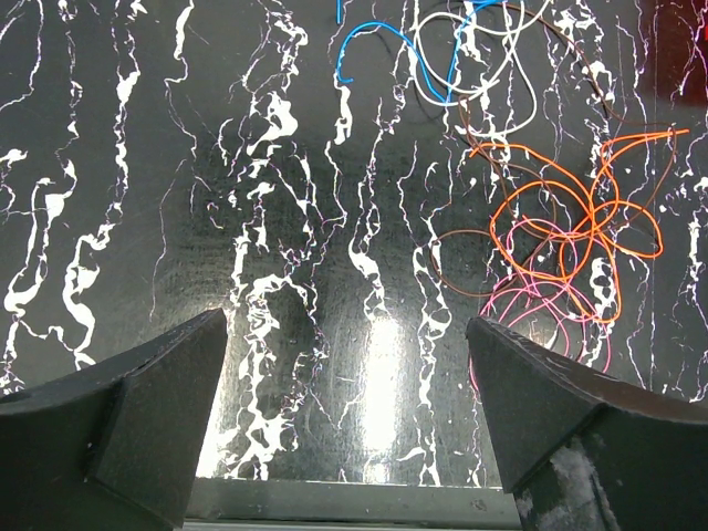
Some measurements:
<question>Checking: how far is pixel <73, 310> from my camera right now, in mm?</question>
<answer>Around 323 mm</answer>
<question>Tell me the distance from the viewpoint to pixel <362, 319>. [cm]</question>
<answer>Around 35.3 cm</answer>
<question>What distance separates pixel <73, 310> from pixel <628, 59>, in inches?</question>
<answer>Around 21.3 in</answer>
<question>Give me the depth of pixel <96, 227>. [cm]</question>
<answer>Around 33.1 cm</answer>
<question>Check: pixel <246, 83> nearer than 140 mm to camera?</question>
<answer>No</answer>
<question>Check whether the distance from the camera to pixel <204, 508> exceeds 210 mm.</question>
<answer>Yes</answer>
